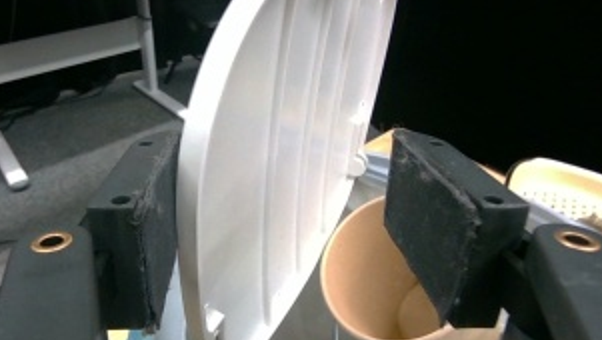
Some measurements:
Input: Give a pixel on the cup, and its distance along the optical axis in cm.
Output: (373,297), 24.4 centimetres
